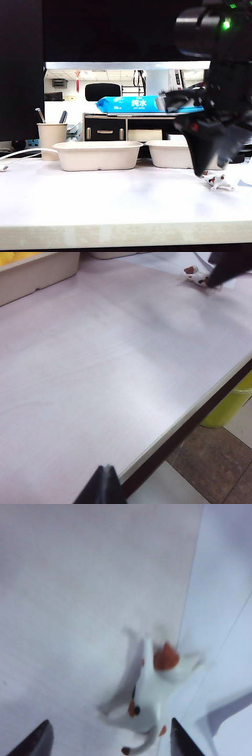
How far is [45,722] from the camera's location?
91 mm

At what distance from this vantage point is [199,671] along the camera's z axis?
5.18 inches

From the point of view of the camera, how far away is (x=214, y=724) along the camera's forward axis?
0.446 ft

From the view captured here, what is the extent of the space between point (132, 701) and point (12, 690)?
0.061m

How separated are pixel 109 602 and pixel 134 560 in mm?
25

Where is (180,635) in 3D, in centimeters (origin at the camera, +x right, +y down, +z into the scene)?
(3.0, 0.3, 12.8)

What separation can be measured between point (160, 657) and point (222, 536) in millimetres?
72

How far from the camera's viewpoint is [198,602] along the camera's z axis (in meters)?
0.127

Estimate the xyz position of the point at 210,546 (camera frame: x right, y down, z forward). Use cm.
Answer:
(4.5, -4.4, 12.4)

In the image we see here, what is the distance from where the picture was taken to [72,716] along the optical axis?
0.129 metres

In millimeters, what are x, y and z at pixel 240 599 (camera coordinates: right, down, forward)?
(63, -17, 129)

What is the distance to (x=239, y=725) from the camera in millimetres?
137

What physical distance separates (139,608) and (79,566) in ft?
0.120

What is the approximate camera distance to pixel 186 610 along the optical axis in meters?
0.127

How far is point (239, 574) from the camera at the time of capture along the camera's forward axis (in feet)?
0.417

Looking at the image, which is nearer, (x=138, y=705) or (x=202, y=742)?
(x=138, y=705)

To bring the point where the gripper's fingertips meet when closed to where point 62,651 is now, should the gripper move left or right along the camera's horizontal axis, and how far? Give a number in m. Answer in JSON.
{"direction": "left", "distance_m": 0.028}

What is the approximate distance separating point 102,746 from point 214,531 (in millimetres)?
130

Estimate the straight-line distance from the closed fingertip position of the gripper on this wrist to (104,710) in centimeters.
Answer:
3.5

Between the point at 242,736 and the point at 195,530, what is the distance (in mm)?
120

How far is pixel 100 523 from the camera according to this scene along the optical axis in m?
0.119

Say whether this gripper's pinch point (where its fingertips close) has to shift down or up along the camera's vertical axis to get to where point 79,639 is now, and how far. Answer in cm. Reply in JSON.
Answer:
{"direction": "up", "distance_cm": 3.2}

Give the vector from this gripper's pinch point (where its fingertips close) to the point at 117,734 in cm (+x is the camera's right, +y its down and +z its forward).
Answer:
(0.0, 2.1, 3.6)
